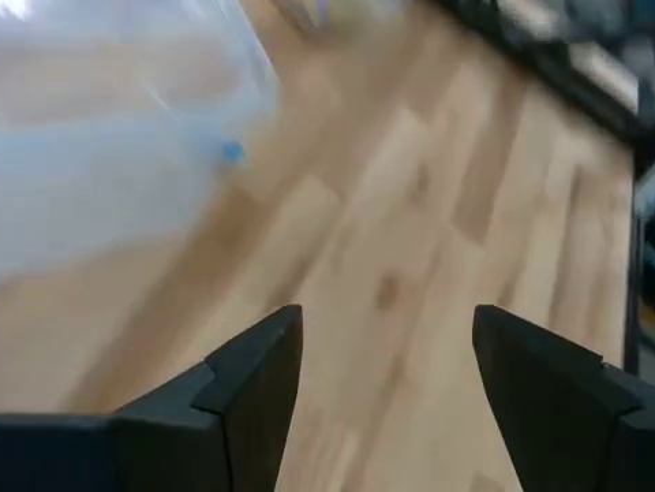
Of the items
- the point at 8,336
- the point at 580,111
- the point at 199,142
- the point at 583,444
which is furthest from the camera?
the point at 580,111

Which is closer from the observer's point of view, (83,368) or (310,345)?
(83,368)

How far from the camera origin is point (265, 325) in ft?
0.30

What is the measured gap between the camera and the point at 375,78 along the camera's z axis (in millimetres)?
464

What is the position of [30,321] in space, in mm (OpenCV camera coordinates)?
(-174, 45, 268)

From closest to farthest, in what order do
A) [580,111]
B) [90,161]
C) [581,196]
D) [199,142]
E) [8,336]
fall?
[8,336] < [90,161] < [199,142] < [581,196] < [580,111]

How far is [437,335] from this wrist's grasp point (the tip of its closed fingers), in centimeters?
26.8

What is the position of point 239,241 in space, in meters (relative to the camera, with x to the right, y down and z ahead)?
(-0.065, -0.003, 0.335)

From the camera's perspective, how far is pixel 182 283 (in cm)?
30.7

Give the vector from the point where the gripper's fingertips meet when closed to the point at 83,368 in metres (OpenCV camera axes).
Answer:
(-0.160, 0.052, 0.159)

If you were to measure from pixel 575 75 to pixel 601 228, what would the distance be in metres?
0.23

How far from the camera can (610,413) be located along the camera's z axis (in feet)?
0.19

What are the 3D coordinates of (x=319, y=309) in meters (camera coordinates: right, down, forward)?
(-0.005, 0.048, 0.335)

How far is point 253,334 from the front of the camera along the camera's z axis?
0.09 meters

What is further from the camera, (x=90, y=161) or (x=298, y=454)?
(x=90, y=161)

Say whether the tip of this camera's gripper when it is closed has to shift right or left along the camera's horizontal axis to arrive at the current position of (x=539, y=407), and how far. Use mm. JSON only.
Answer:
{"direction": "right", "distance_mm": 20}

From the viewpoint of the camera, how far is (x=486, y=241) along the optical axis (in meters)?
0.42

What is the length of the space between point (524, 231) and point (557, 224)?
54 mm

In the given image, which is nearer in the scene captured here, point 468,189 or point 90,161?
point 90,161

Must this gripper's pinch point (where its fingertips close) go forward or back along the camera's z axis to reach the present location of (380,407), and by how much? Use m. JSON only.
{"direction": "forward", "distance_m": 0.210}

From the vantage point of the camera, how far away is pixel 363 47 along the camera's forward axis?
0.48 meters

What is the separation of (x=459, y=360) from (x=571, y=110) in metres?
0.42

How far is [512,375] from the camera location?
0.08 meters

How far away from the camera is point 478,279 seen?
400mm

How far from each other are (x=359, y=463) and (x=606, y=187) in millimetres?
464

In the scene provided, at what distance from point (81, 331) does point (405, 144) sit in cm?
32.0

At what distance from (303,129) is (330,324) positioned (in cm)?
17.9
